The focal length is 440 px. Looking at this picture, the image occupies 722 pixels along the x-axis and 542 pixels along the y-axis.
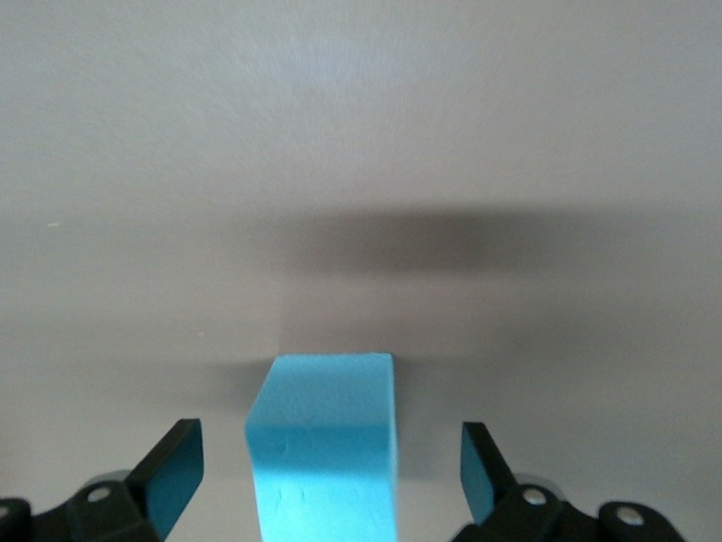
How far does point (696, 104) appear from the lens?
0.186 m

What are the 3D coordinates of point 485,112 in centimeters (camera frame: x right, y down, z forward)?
(5.5, -7.0, 19.2)

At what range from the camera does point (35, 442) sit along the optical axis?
0.255 metres

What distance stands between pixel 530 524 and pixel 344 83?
174mm

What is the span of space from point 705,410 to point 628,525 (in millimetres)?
180

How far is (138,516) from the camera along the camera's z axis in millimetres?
99

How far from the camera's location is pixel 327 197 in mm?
207

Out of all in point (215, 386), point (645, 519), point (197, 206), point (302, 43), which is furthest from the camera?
point (215, 386)

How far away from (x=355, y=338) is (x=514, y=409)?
9.2 cm

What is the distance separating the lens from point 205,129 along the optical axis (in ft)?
0.661

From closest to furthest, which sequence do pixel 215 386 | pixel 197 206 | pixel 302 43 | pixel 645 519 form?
pixel 645 519 < pixel 302 43 < pixel 197 206 < pixel 215 386

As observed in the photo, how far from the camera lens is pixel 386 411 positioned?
0.592ft

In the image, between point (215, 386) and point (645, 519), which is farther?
point (215, 386)

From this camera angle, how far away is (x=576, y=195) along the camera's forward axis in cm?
19.9

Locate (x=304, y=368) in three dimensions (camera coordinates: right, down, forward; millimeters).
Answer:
(-28, 48, 218)

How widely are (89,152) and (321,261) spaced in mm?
121

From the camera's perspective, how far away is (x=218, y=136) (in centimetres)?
20.2

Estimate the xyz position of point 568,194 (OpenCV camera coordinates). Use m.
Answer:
(0.095, -0.035, 0.199)

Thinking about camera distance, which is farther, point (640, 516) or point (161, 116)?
point (161, 116)

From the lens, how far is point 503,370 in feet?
0.739

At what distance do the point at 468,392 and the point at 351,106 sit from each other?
153 mm

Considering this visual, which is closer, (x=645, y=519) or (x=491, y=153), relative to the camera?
(x=645, y=519)

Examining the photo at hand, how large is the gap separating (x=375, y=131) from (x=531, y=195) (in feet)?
0.252
